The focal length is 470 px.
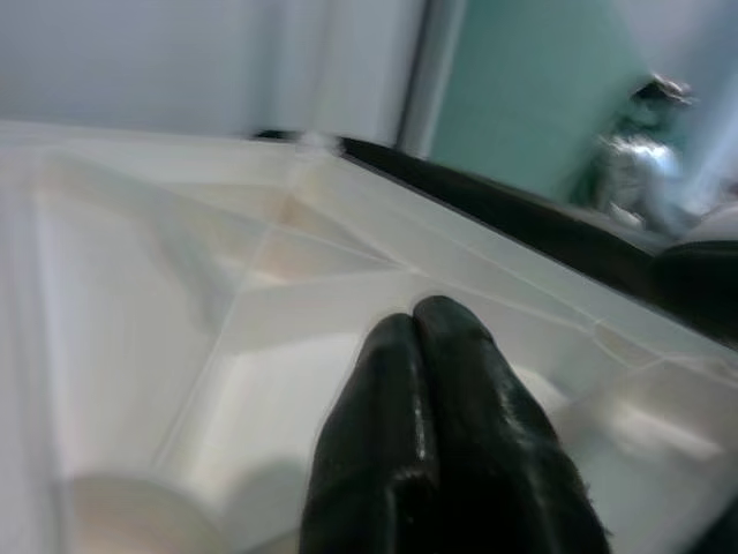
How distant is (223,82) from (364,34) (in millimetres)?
251

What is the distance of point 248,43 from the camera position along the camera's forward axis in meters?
0.751

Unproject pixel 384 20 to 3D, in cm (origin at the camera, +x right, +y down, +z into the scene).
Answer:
(1.6, -43.7, 79.5)

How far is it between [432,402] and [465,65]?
908 mm

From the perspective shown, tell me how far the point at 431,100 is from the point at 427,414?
91.6cm

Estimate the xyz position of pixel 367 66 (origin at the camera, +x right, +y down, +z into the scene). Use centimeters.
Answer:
(-1.4, -36.4, 81.1)

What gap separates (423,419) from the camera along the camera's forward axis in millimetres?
62

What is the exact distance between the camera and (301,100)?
2.583 ft

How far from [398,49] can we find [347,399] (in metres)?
0.864

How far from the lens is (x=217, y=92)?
758mm

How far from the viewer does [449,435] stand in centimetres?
6.2

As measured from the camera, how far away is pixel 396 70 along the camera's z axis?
837mm

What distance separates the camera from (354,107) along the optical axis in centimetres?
82.7

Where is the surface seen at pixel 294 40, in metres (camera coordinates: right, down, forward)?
(-0.132, -0.384, 0.761)

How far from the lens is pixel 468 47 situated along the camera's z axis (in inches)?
33.48

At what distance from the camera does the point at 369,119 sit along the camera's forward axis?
0.849m
